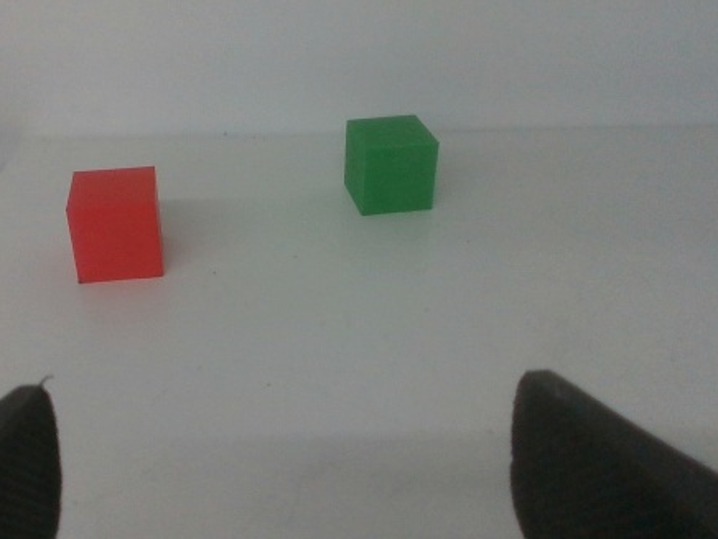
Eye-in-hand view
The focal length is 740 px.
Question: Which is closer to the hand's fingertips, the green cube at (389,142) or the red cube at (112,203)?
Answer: The red cube

